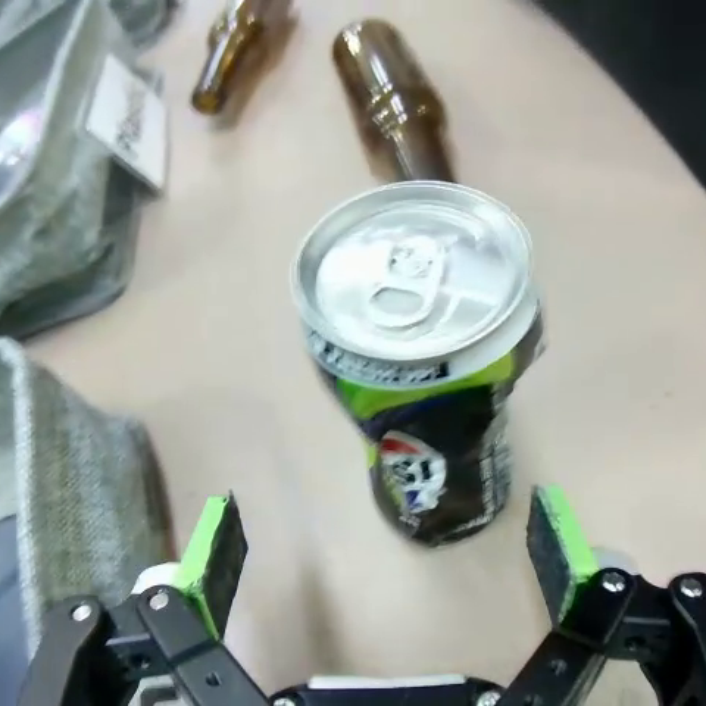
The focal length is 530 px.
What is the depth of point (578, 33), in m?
0.36
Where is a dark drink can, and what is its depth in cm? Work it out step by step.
Location: (416, 294)
Endpoints: (330, 388), (542, 329)
Span in pixels = √((542 − 330)² + (388 − 329)²) = 220 px
True span ≈ 5.0 cm
Depth = focal length × true span ÷ span in pixels = 530 × 5.0 ÷ 220 = 12.0 cm
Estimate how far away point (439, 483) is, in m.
0.16
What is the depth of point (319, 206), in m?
0.31
